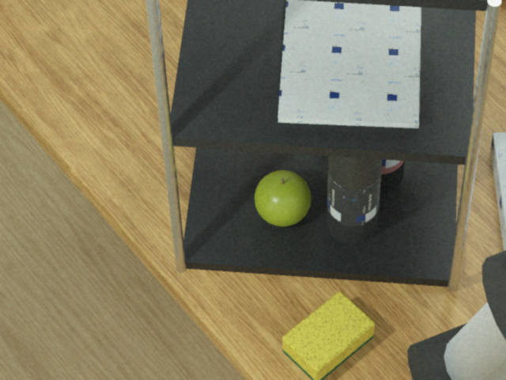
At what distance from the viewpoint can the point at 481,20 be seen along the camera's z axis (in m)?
2.248

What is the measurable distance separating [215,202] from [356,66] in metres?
0.307

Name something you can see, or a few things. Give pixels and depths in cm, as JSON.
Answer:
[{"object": "sponge", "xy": [328, 336], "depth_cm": 195.7}]

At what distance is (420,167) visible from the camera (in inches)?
82.86

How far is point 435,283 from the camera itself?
2025 millimetres

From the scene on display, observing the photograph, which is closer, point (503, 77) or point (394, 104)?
point (394, 104)

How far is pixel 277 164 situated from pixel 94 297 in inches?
29.50

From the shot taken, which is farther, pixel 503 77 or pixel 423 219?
pixel 503 77

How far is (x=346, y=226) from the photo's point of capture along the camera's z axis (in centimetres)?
201.6

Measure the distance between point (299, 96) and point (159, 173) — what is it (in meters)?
0.337

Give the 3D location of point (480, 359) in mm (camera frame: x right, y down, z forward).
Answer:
(208, 155, 1592)

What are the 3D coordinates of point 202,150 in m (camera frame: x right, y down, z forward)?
(-0.062, -0.048, 2.125)

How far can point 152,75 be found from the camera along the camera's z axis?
2.210 m

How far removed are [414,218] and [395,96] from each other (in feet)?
0.866

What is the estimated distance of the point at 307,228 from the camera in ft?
6.758

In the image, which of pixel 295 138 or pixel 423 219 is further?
pixel 423 219

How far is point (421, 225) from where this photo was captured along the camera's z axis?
6.754ft

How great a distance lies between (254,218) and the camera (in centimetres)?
206.9
